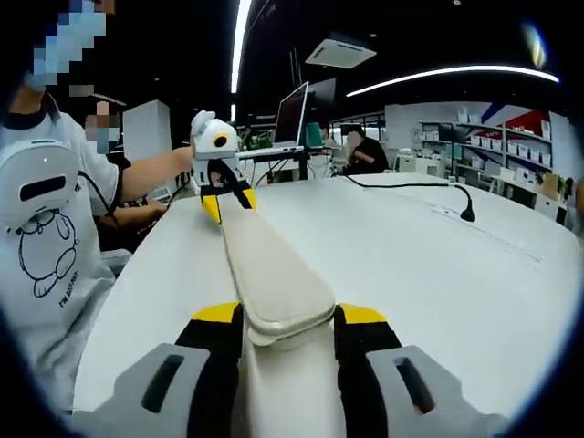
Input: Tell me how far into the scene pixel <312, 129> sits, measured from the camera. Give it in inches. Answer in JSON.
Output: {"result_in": 66.7}
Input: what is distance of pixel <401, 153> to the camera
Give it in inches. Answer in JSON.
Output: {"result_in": 122.4}
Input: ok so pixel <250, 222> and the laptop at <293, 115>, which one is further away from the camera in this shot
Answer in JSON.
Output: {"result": "laptop at <293, 115>"}
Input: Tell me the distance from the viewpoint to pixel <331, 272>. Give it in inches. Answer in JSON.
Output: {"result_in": 7.3}
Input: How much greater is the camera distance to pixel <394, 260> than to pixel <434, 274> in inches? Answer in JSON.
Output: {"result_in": 1.4}
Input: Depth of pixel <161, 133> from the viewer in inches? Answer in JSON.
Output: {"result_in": 145.6}
